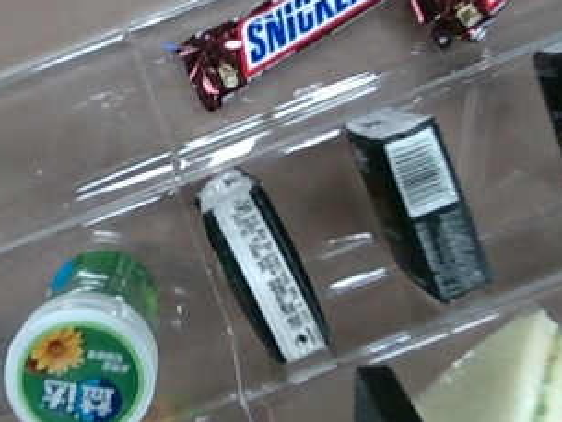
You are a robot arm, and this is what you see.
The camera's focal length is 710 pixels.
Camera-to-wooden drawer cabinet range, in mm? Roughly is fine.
Not in the image
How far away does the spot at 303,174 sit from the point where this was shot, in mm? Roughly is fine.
423 millimetres
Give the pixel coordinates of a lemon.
Not visible
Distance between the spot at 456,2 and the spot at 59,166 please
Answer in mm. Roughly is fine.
239 millimetres
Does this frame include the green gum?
Yes
